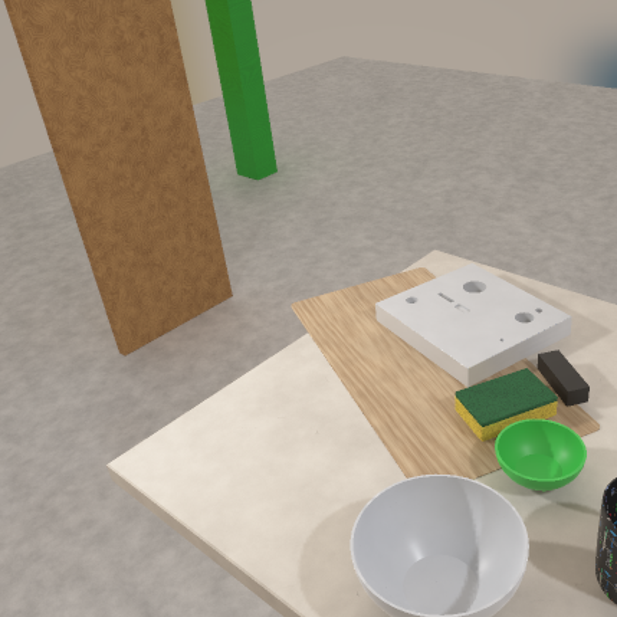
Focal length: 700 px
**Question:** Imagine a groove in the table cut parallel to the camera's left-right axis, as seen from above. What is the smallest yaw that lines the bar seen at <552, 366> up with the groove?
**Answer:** approximately 80 degrees

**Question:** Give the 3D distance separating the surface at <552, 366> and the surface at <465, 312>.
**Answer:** approximately 16.3 cm

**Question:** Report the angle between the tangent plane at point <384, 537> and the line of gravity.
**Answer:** approximately 37 degrees

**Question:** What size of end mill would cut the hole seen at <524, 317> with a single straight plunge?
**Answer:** approximately 2.7 cm

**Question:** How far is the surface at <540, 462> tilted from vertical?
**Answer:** approximately 89 degrees

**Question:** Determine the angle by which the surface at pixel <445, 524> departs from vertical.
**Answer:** approximately 42 degrees

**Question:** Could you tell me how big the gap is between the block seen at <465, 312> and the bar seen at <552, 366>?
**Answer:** approximately 2.7 cm

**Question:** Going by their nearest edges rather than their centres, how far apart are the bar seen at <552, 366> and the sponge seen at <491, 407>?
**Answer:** approximately 1.9 cm

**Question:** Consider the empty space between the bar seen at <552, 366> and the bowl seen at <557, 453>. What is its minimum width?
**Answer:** approximately 7.3 cm

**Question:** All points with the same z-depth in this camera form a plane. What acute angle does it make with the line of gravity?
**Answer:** approximately 31 degrees

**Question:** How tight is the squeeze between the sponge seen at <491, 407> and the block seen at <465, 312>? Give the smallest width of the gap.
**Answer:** approximately 3.0 cm

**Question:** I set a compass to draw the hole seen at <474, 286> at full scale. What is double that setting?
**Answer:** approximately 3.5 cm

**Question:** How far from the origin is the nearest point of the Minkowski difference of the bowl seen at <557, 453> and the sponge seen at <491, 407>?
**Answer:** approximately 2.2 cm

